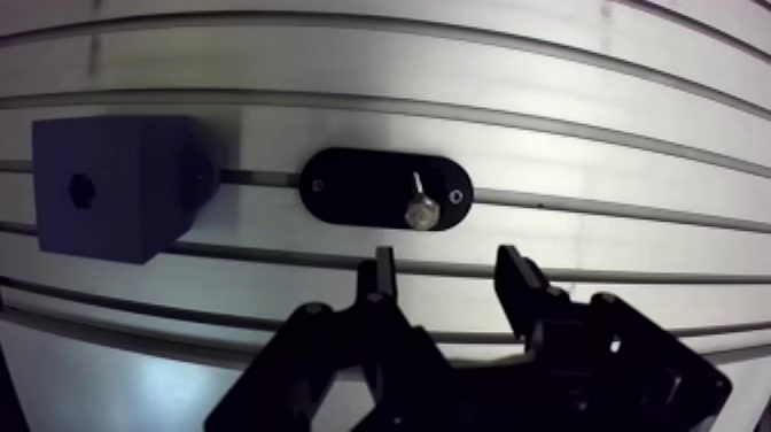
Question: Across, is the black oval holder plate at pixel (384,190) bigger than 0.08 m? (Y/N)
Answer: N

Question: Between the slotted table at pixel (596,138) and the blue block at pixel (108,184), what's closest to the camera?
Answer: the blue block

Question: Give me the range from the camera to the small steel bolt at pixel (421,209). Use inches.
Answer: 8.5 in

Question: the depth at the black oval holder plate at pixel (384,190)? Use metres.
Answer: 0.256 m

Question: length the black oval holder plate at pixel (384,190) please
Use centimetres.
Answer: 10.6 cm

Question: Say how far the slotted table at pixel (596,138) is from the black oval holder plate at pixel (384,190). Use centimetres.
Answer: 15.1 cm

